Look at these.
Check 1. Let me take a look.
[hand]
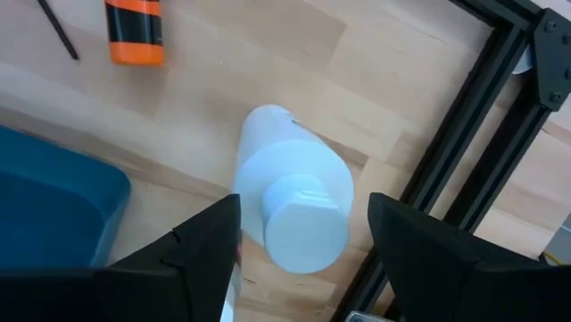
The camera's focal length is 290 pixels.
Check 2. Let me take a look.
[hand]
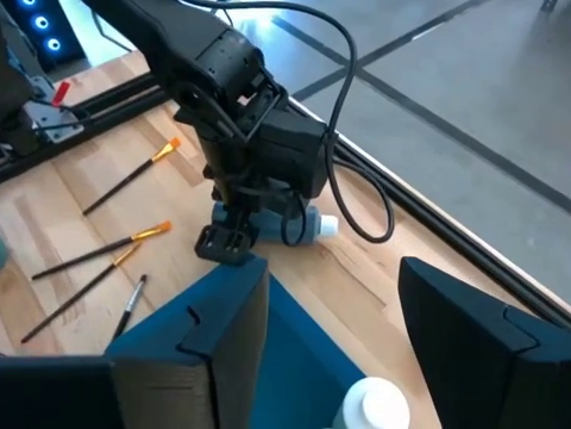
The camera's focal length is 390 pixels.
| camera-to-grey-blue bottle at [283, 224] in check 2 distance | 47 centimeters |
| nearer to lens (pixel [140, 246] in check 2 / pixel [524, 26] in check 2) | pixel [140, 246] in check 2 |
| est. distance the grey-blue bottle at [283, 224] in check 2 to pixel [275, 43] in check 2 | 214 centimeters |
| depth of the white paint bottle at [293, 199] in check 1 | 9 centimeters |
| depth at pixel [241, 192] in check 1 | 12 centimeters |
